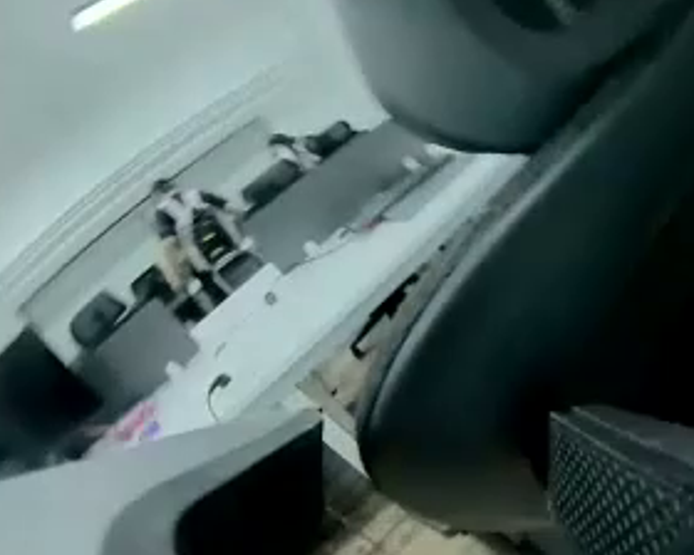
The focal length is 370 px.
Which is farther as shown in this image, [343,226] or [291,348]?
[343,226]

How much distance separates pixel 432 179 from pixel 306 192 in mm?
476

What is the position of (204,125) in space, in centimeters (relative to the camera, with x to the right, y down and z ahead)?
(-154.8, -154.4, 376.4)

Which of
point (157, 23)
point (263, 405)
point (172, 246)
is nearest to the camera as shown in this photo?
point (263, 405)

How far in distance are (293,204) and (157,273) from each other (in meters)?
1.804

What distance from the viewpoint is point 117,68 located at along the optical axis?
127.87 inches

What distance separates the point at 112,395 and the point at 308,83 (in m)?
3.953

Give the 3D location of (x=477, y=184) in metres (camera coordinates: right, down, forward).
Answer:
(0.357, -0.258, 0.972)

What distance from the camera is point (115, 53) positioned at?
125.52 inches

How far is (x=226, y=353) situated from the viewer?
1158mm

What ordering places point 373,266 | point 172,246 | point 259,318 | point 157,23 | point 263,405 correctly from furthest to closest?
point 157,23, point 172,246, point 259,318, point 373,266, point 263,405

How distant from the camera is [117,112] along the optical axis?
3.382m

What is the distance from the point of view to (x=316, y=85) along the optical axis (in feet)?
13.749

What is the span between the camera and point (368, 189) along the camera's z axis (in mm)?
1457

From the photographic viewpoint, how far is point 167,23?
3.294m

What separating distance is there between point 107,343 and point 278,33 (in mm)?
3920

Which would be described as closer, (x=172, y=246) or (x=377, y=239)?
(x=377, y=239)

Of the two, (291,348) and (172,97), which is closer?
(291,348)

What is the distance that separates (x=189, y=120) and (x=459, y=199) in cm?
363.9

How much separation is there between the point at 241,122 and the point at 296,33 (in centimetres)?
124.7

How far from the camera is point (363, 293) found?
886mm

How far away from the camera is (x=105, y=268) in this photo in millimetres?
3943

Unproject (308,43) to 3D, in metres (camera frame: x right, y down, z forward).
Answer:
(-0.560, -2.705, 3.950)
